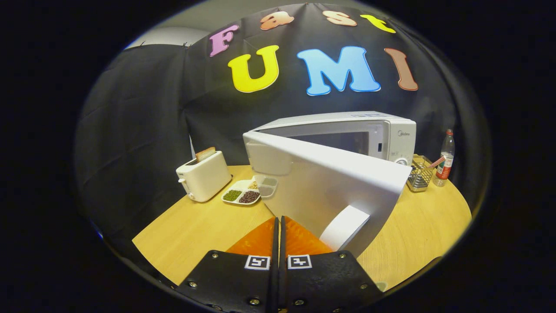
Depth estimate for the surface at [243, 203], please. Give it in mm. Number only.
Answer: 415
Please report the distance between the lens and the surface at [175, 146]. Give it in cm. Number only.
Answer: 71.6
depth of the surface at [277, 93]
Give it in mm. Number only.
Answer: 607
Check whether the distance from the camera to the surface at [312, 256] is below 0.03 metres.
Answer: No.
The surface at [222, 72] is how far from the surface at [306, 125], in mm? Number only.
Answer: 731
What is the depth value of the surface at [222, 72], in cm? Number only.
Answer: 60.8
